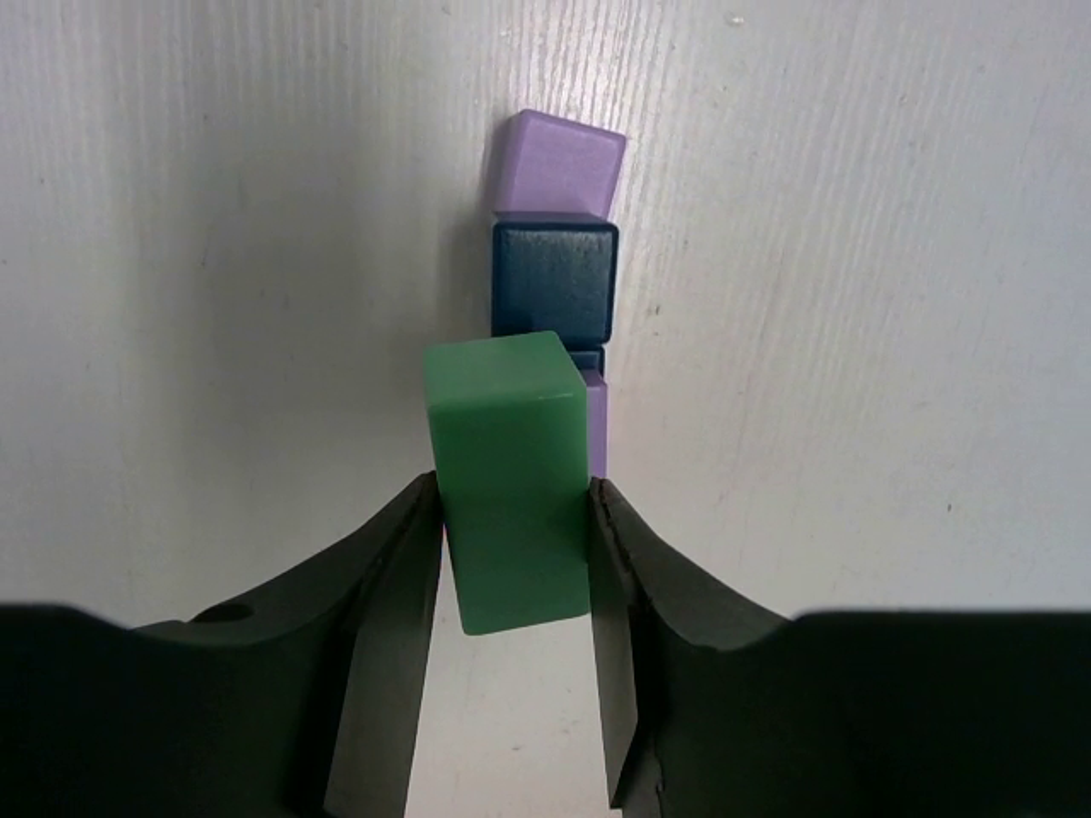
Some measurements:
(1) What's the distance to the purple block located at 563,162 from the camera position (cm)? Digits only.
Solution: 17.8
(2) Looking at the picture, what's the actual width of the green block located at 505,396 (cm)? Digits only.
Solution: 2.9
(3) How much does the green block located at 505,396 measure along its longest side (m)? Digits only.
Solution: 0.062
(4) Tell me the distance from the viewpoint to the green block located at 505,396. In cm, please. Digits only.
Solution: 12.3
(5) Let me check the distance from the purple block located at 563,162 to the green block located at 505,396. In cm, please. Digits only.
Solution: 8.6
